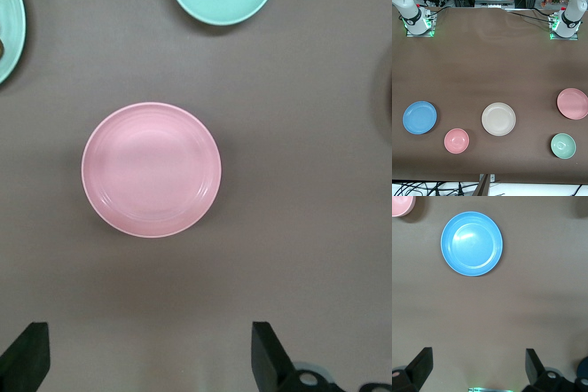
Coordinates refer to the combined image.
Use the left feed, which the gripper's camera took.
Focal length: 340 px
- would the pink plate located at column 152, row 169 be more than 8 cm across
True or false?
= true
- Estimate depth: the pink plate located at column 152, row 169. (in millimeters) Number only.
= 509
